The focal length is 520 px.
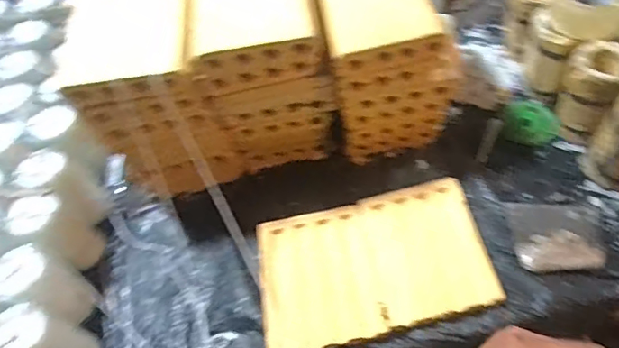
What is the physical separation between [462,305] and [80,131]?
0.608 m

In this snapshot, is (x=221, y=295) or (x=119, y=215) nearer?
(x=221, y=295)

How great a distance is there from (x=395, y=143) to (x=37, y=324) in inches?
21.38

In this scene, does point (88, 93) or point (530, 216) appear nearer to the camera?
point (88, 93)

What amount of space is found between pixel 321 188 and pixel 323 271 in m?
0.153

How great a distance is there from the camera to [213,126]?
2.569ft

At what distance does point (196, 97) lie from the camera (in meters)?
0.719

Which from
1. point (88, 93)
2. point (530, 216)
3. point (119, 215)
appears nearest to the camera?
point (88, 93)

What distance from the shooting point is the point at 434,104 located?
773 mm

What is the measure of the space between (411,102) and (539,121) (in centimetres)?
26.5

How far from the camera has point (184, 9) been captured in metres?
0.724

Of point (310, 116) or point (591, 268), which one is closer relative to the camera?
point (591, 268)

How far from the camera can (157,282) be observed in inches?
32.29

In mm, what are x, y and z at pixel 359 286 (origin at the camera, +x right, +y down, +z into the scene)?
(72, 158, 747)

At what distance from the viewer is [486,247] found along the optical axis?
2.423 feet

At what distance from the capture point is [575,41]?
73.5 cm

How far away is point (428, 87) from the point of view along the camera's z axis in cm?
74.4

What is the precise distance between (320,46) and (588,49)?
15.95 inches

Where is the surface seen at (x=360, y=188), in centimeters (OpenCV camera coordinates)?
(8.5, 2.4, 85.1)

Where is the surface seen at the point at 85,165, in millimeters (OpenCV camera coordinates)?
(-338, -15, 843)

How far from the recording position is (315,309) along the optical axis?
74.0cm

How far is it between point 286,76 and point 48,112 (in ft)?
1.293

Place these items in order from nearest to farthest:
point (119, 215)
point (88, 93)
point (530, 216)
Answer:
point (88, 93), point (530, 216), point (119, 215)
